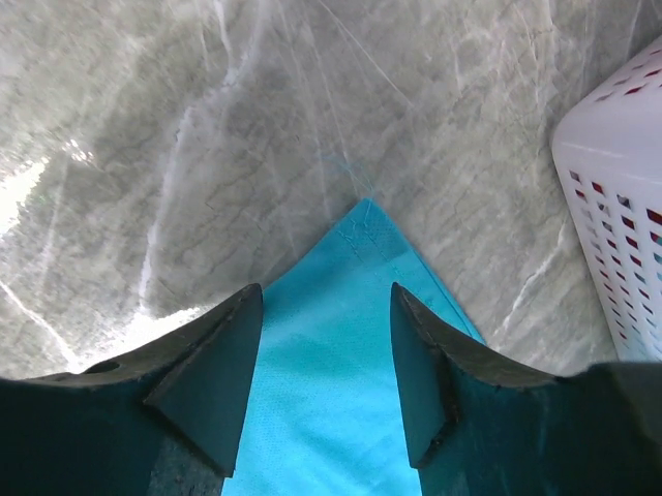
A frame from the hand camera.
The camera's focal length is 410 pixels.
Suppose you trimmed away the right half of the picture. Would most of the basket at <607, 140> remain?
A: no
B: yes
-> A
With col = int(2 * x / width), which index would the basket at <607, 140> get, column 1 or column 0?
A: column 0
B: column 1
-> B
